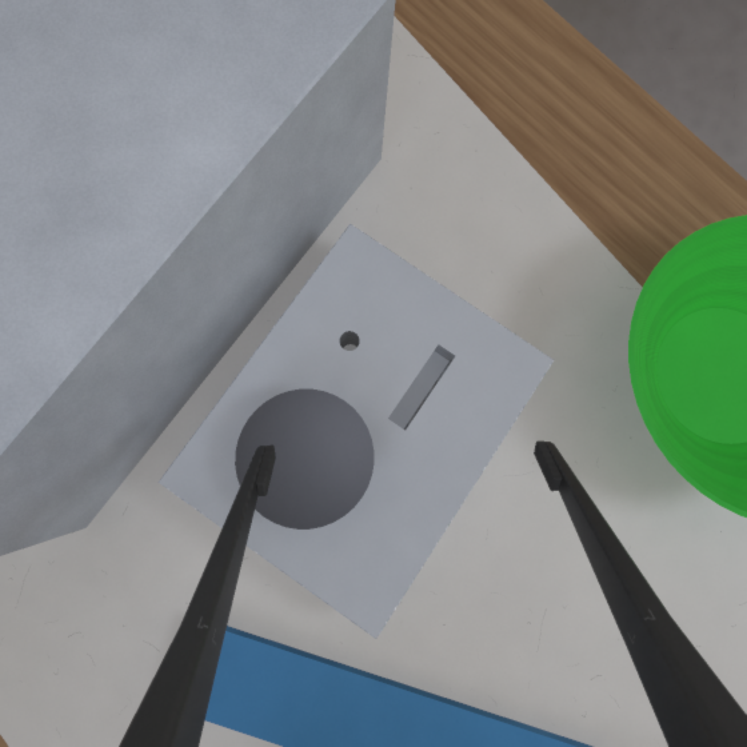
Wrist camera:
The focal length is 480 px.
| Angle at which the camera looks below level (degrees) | 82 |
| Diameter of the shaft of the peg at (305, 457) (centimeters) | 5 |
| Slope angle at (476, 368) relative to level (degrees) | 0 |
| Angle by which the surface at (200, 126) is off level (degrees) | 0 |
